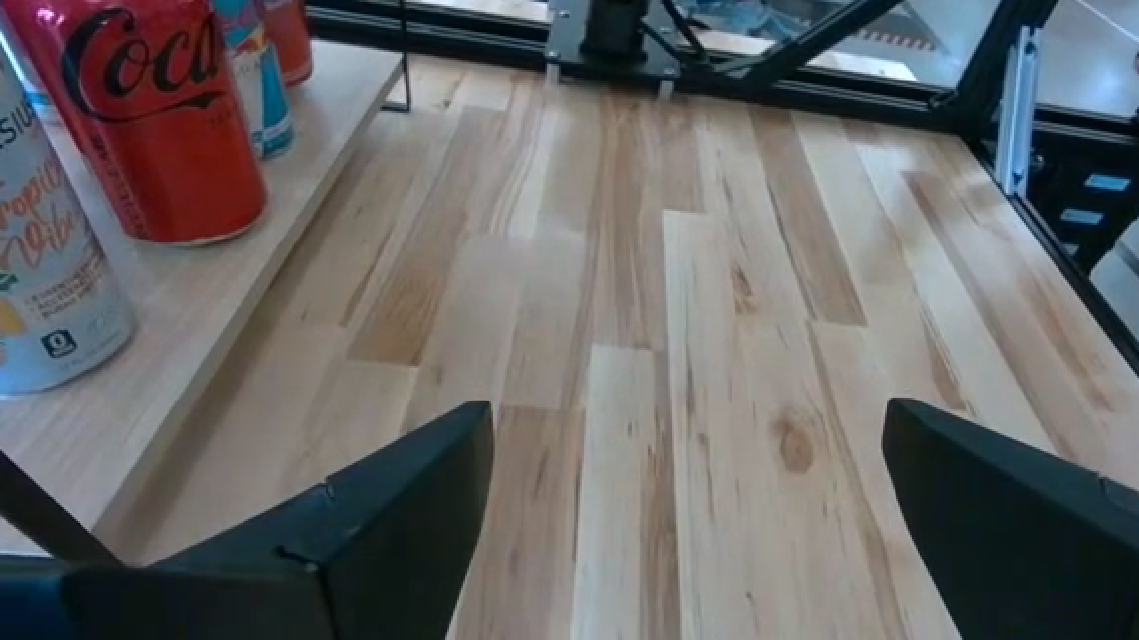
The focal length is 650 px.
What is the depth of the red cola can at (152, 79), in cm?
24.3
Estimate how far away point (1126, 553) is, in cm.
6.1
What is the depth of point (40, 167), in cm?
20.4
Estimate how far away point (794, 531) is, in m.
0.30
